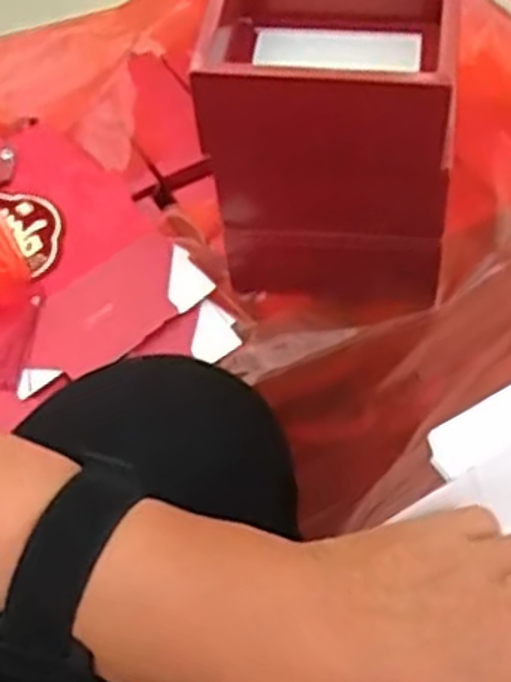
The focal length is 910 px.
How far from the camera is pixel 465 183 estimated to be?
0.612 m

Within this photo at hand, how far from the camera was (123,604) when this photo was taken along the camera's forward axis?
0.256m

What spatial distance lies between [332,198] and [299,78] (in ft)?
0.251

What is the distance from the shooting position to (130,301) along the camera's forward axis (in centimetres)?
55.6

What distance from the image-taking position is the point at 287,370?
549 millimetres

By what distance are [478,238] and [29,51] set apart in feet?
1.222

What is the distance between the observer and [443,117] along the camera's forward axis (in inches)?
18.21

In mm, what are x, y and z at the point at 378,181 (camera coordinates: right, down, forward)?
(66, -83, 493)

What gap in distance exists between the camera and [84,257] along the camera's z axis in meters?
0.580

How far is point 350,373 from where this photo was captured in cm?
56.9

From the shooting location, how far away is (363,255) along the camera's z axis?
545mm

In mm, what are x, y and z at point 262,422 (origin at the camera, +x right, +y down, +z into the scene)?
(4, 43, 473)

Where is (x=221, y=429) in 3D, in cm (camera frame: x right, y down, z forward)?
(-1.7, 4.6, 46.9)

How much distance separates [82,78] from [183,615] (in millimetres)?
531

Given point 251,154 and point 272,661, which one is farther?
point 251,154

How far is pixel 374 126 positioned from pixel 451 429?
157 mm

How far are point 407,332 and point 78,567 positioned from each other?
13.35 inches

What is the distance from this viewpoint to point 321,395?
1.872 feet

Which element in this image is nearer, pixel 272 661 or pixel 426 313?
pixel 272 661

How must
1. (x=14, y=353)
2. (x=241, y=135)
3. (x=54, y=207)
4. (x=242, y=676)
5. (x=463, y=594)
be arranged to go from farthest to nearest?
(x=54, y=207) > (x=14, y=353) > (x=241, y=135) > (x=463, y=594) > (x=242, y=676)

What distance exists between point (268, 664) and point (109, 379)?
20.9 centimetres

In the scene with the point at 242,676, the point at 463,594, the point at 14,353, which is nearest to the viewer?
the point at 242,676
